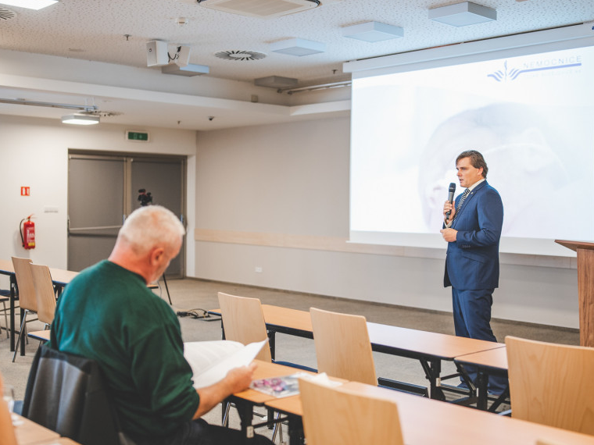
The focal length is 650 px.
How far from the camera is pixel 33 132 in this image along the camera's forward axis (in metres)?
10.5

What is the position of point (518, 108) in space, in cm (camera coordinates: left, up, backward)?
(-220, 113, -637)

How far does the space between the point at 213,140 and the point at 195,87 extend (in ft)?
9.51

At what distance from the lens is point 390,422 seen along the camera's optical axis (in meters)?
1.82

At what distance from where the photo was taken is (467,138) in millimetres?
6807

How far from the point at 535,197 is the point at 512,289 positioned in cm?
170

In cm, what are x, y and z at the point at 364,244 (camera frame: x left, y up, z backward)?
(-97, -32, -930)

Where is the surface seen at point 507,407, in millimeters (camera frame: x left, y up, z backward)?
(-1484, -1302, -4556)

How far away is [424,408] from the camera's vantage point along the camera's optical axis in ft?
7.83

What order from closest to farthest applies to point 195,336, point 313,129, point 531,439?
point 531,439 → point 195,336 → point 313,129

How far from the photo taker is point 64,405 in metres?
2.17

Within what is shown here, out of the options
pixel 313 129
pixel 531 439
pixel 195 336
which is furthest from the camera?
pixel 313 129

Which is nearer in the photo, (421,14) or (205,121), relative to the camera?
(421,14)

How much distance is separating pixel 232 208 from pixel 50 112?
3.31 m

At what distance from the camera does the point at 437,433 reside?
211cm

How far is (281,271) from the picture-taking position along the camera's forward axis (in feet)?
34.8

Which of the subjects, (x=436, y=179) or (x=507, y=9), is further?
(x=436, y=179)

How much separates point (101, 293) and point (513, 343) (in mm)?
1693

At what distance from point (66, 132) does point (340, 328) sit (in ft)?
28.6

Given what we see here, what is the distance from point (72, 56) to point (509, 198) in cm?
542

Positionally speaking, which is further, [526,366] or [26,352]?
[26,352]

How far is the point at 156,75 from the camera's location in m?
8.69

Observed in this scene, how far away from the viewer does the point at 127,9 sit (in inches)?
235
